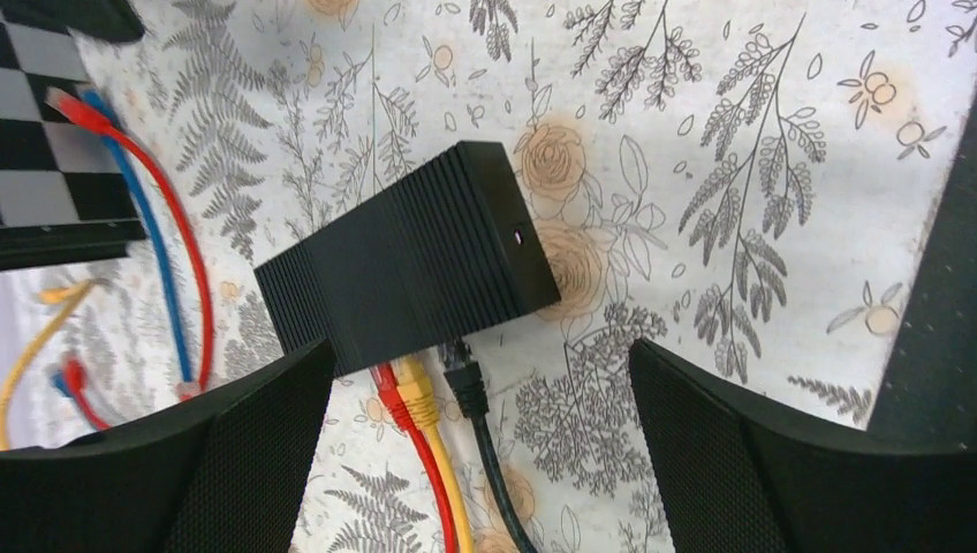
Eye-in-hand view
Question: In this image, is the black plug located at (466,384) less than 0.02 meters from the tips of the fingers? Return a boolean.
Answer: false

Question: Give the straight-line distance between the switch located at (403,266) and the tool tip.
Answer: About 2.5 inches straight-line.

